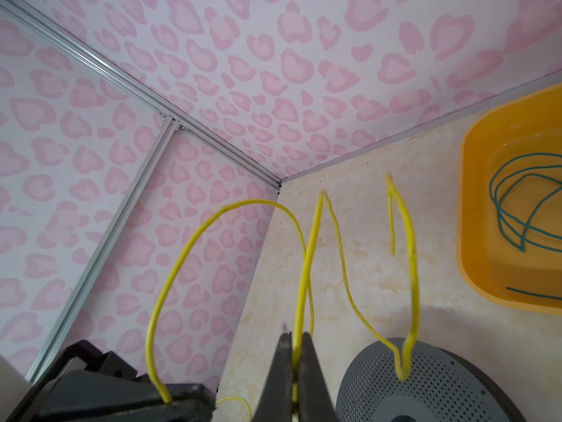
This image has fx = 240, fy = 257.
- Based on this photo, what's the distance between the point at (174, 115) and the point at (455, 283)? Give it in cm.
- 78.0 centimetres
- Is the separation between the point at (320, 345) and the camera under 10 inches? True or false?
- False
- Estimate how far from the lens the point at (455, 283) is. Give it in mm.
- 316 millimetres
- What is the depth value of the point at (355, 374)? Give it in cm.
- 31.1 centimetres
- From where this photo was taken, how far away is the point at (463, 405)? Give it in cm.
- 21.6 centimetres
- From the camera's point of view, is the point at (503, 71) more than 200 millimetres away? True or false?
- True
